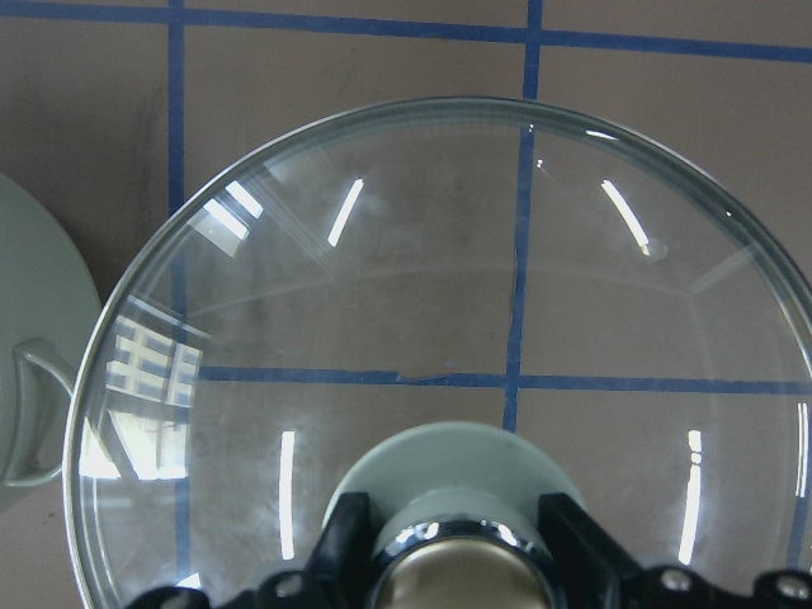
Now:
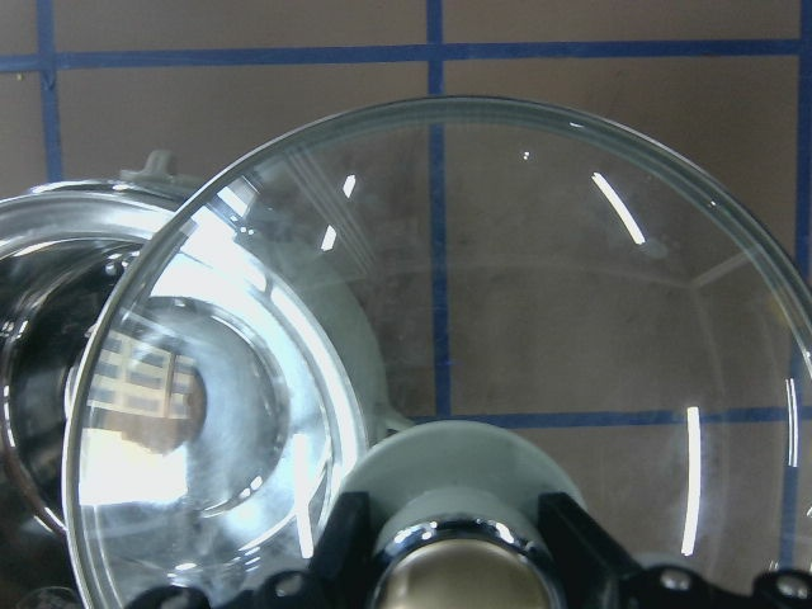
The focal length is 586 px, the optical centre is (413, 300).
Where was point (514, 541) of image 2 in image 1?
moved
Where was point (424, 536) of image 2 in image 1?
moved
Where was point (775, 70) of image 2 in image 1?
[504, 55]
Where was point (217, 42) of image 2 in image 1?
out of view
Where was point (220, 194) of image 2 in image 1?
moved
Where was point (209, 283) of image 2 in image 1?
out of view
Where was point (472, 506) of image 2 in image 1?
moved
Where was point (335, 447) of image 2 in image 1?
out of view
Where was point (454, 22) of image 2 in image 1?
out of view
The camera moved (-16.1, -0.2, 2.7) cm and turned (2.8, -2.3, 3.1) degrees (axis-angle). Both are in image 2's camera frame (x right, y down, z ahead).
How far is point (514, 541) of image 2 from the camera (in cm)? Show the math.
Match in image 1: it moved, so can't triangulate
Estimated depth ≈ 12.5 cm
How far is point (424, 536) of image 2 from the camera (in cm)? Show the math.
Match in image 1: it moved, so can't triangulate
Estimated depth ≈ 12.6 cm
